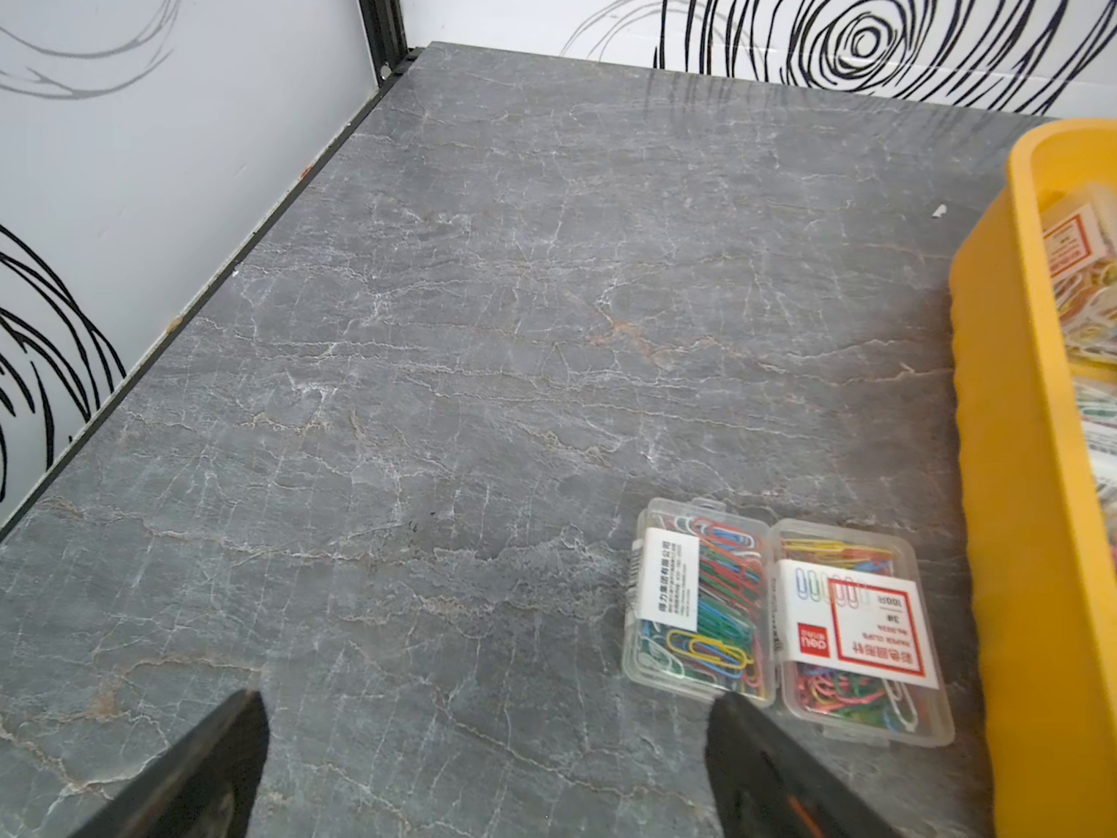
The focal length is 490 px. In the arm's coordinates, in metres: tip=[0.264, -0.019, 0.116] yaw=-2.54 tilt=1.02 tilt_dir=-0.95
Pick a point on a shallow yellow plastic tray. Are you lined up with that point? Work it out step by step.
Shallow yellow plastic tray: at (1045, 659)
Spot straight below the gripper: (499, 729)
Offset right in the picture ~ 0.171 m
Offset up in the picture ~ 0.015 m
Picture right, in the arm's axes = (cos(yaw), sin(yaw)) = (cos(-2.54), sin(-2.54)) = (-0.824, -0.566)
Picture up, in the arm's axes = (-sin(yaw), cos(yaw)) = (0.566, -0.824)
Move = offset right * picture right + offset up * picture up = 0.171 * (-0.824, -0.566) + 0.015 * (0.566, -0.824) = (-0.132, -0.109) m
Goal = tip + move = (0.264, -0.019) + (-0.132, -0.109) = (0.132, -0.128) m
Distance to move = sqrt((-0.132)**2 + (-0.109)**2) = 0.171 m
Lined up (within 0.02 m)? 0.171 >= 0.02, so no
